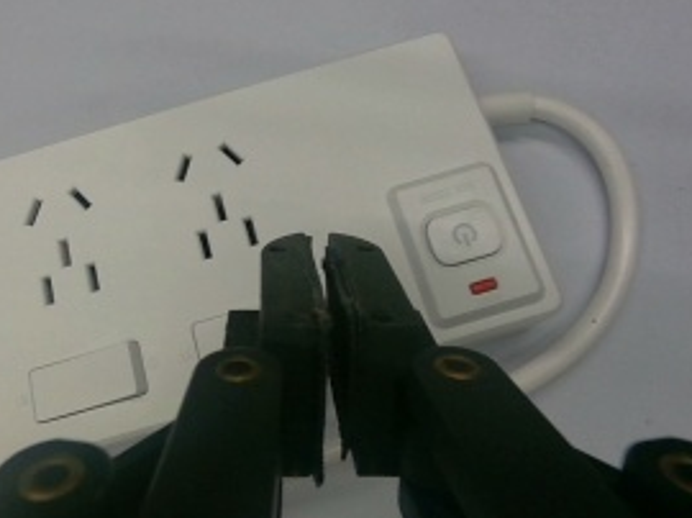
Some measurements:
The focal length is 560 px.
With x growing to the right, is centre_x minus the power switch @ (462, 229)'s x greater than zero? no
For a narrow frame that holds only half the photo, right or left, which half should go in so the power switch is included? right
